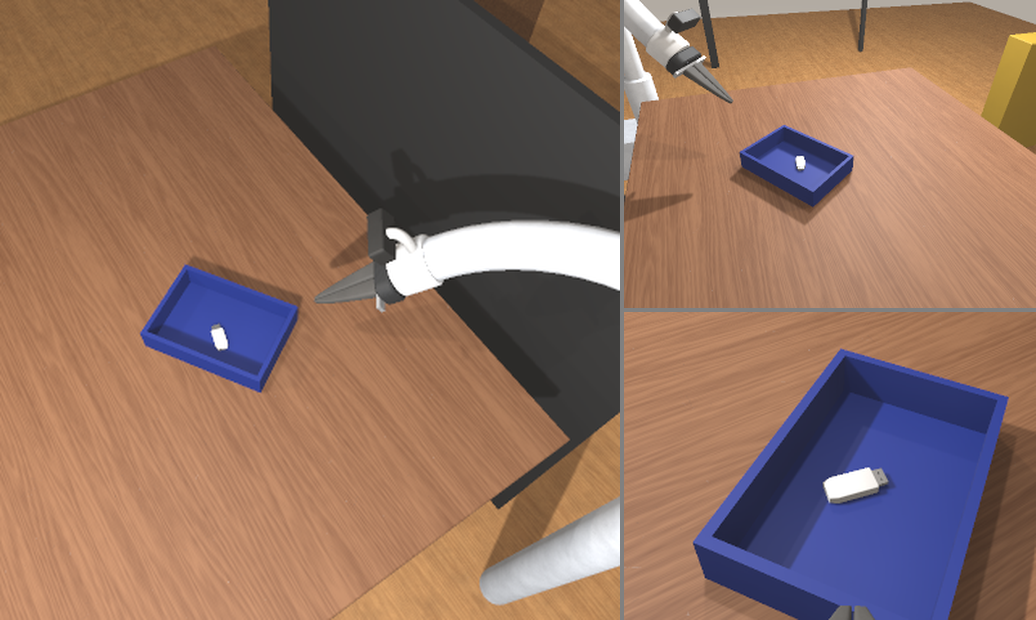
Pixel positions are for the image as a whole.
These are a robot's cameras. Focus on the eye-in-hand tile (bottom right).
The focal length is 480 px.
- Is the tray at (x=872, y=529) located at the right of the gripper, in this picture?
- Yes
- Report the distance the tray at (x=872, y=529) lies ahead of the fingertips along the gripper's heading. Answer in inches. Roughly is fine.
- 7 in
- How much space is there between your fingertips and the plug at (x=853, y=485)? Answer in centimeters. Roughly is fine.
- 20 cm
